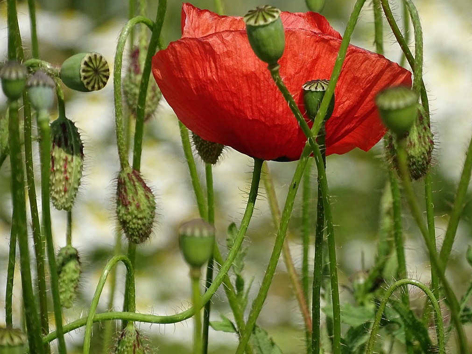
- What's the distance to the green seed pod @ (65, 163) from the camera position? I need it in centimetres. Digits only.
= 31.9
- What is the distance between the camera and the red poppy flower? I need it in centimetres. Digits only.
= 29.7
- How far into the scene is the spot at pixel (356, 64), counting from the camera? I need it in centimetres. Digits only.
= 30.0
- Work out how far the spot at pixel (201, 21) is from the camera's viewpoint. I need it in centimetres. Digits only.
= 32.6
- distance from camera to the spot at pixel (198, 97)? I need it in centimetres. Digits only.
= 30.2
